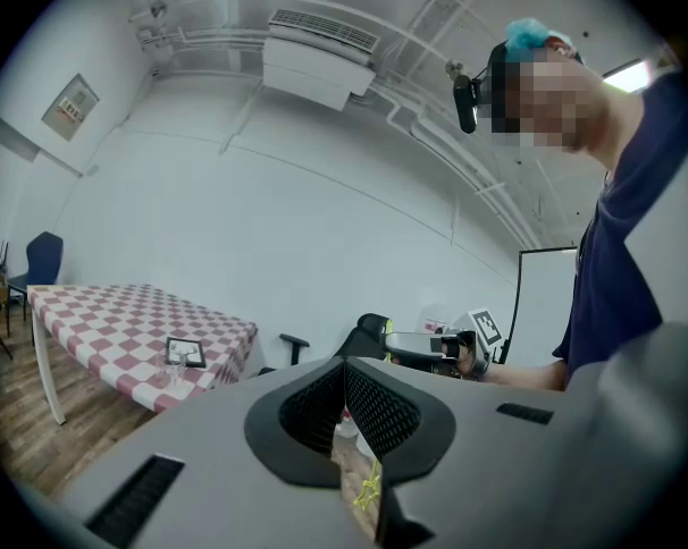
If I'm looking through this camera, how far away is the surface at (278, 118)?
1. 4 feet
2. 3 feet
1. 4 feet
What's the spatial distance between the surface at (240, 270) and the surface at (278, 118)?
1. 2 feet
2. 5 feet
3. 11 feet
2. 5 feet
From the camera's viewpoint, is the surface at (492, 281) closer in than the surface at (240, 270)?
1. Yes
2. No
2. No
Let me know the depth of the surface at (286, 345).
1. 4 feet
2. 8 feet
1. 4 feet
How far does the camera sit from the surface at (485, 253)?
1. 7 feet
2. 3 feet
1. 7 feet
